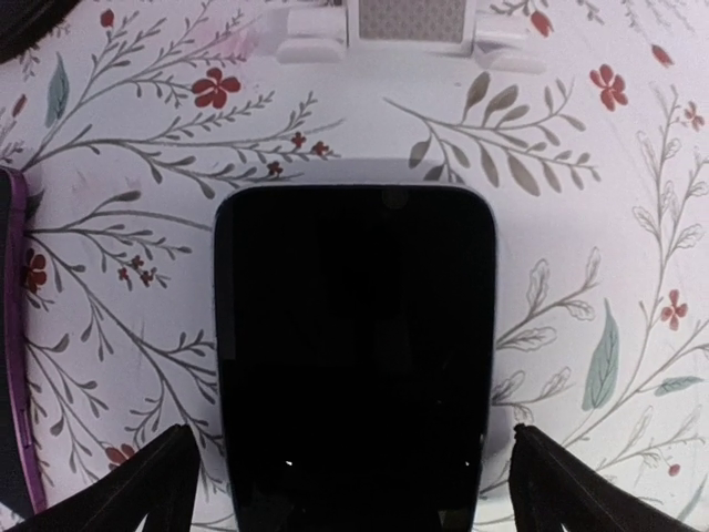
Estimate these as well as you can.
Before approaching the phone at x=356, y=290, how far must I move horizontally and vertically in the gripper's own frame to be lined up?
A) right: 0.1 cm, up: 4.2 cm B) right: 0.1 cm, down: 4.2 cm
A
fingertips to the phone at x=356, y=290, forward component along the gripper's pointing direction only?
1.5 cm
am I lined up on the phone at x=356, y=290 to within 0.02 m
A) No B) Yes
A
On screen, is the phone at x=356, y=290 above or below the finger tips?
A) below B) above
B
